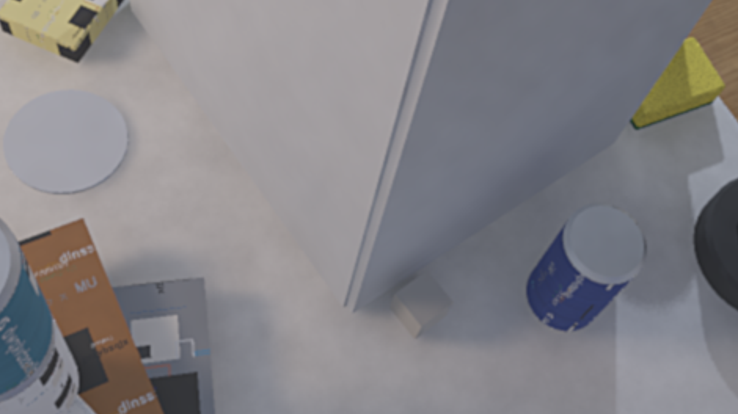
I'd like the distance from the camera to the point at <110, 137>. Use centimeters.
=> 86.8
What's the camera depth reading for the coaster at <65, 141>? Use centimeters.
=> 86.1
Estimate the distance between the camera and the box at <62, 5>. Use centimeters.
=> 88.9
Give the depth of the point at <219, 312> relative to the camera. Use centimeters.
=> 81.9
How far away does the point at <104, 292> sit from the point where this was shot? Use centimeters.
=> 76.3
